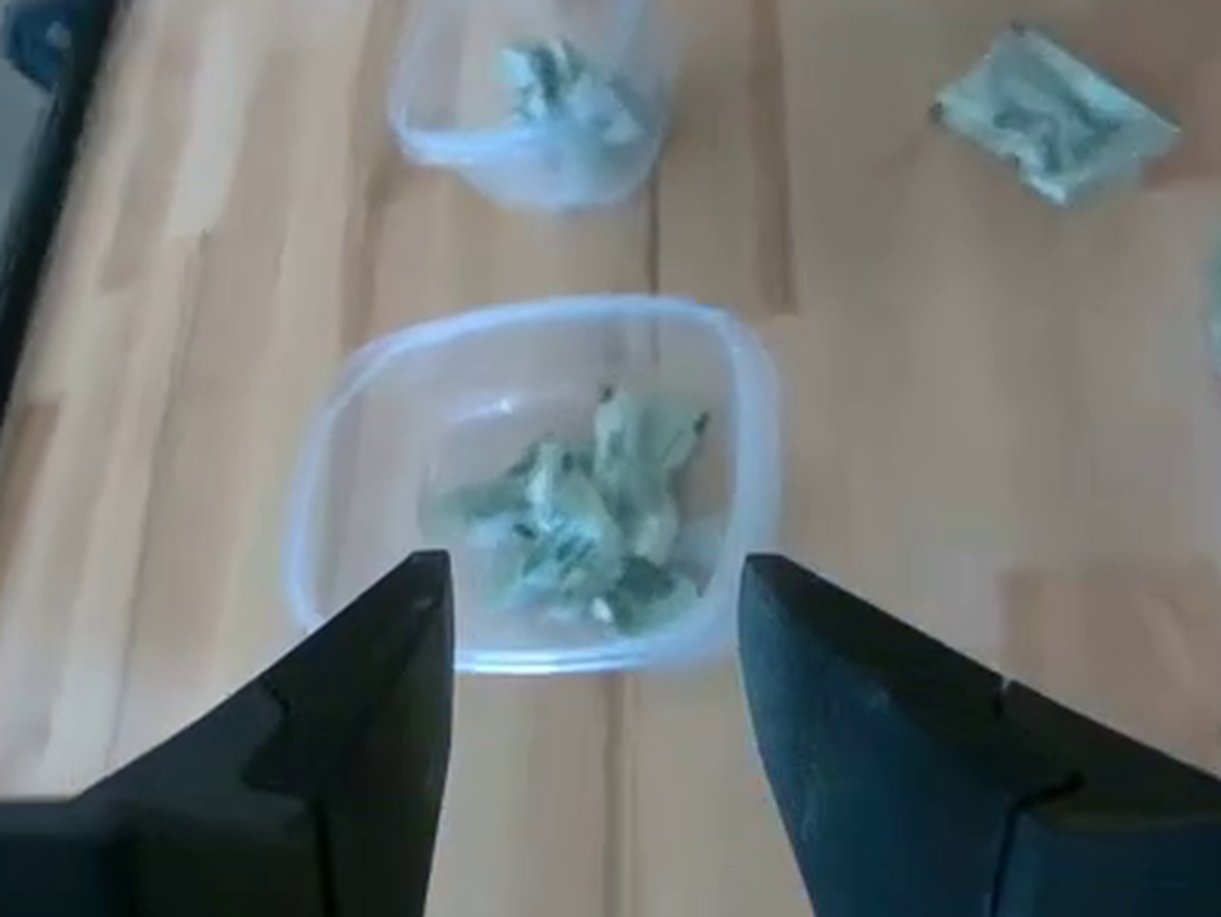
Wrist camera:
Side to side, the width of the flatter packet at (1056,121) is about 32 mm.
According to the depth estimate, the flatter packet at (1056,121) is 257 mm from the camera.
